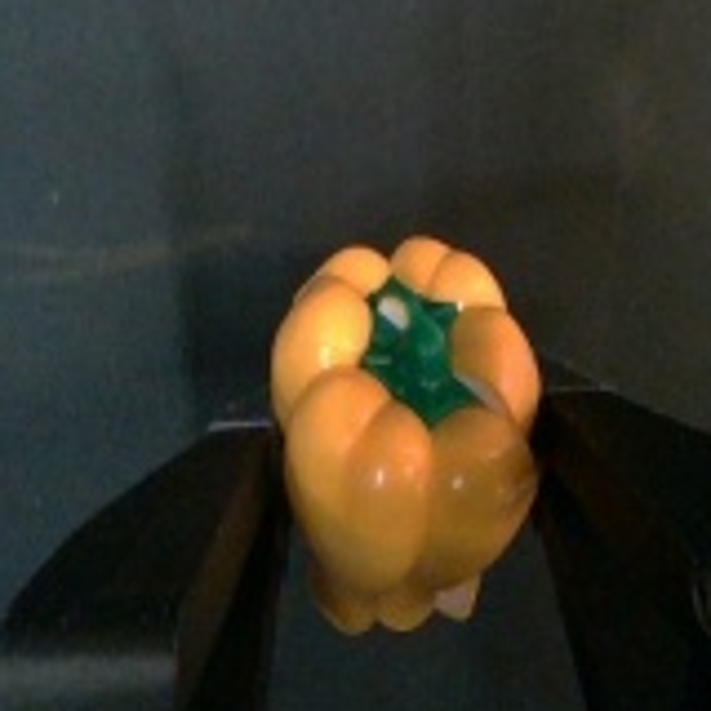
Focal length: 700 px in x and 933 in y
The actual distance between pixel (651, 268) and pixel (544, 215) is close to 30 millimetres.
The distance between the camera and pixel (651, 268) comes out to 163 millimetres.
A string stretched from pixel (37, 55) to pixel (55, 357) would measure 47 millimetres.
